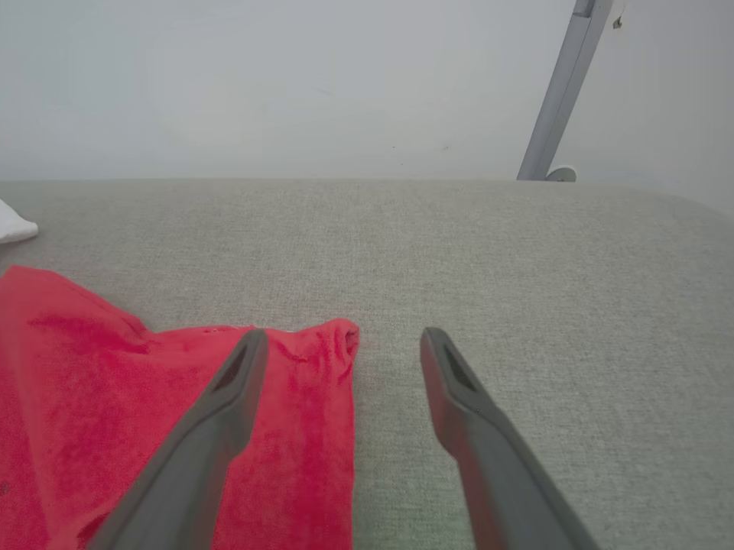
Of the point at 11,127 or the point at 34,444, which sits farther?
the point at 11,127

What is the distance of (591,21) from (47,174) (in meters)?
0.719

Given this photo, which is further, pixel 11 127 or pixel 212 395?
pixel 11 127

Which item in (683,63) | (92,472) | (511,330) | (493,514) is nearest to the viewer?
(493,514)

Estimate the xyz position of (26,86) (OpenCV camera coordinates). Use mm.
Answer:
(-390, -218, 389)

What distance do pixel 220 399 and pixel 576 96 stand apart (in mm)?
593

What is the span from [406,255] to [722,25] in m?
0.544

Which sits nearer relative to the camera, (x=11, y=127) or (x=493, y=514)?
(x=493, y=514)

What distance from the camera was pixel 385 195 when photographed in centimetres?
32.1

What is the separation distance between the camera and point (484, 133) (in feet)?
1.615

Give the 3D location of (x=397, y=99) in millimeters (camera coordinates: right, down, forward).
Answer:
(37, -209, 454)

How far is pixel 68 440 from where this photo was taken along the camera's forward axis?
0.470 ft

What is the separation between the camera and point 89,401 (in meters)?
0.157

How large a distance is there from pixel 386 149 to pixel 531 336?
34.6 cm

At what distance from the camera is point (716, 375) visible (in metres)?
0.208

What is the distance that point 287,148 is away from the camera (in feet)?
1.566

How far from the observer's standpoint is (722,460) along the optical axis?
0.576 feet

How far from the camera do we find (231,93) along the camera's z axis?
1.394ft

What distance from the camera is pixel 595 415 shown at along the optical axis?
0.615 ft

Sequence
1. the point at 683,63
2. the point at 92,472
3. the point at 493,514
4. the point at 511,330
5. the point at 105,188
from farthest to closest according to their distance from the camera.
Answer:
the point at 683,63 → the point at 105,188 → the point at 511,330 → the point at 92,472 → the point at 493,514

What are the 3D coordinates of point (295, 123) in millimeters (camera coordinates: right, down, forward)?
(-87, -186, 458)

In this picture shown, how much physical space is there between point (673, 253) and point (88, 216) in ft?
1.453

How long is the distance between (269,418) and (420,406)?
72mm
